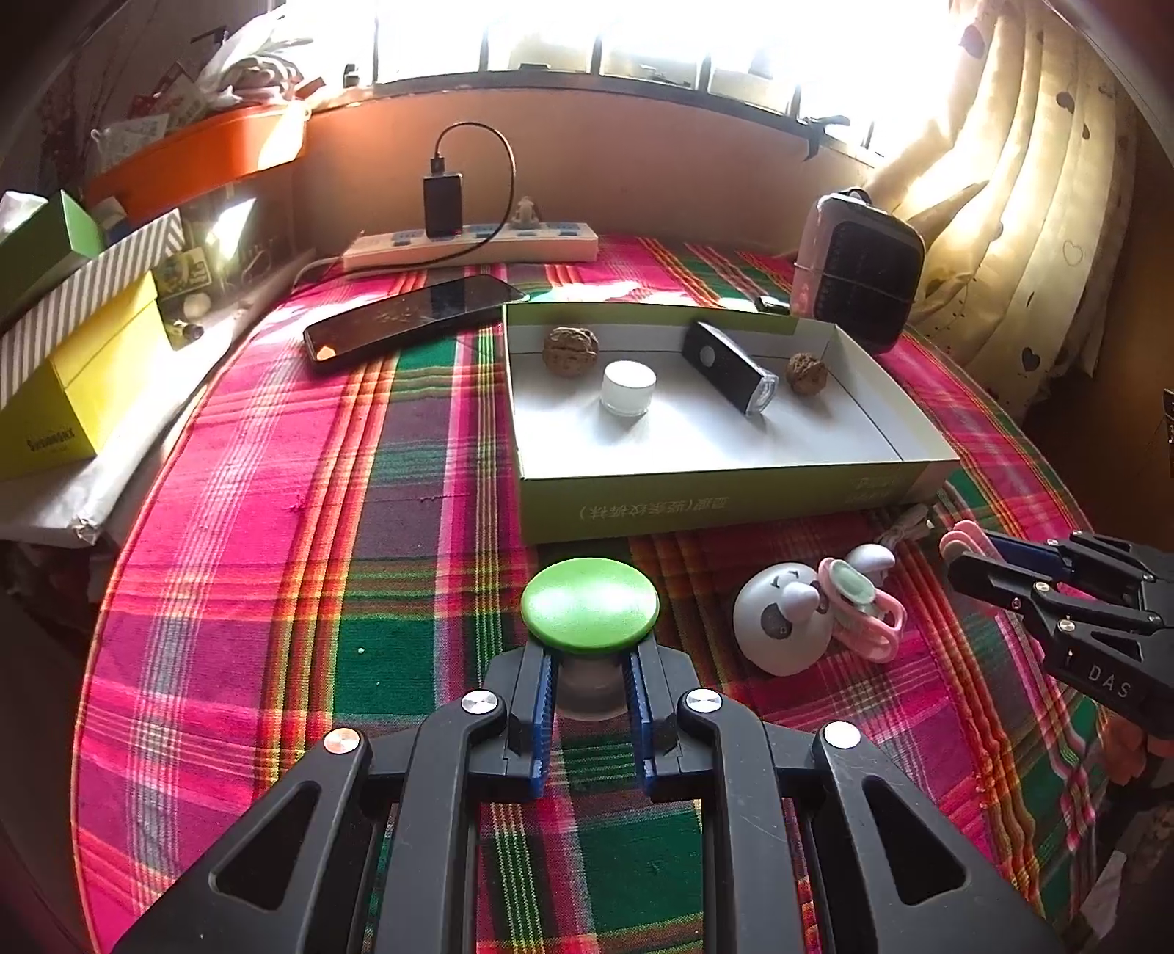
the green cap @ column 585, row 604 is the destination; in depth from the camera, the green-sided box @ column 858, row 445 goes closer
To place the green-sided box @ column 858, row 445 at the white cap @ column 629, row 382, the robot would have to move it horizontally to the left in the image.
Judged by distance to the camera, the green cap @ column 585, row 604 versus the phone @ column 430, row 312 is closer.
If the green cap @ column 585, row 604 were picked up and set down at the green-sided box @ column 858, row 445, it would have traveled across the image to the right.
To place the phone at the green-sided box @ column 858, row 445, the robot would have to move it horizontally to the right in the image.
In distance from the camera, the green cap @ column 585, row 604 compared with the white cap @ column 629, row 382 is closer.
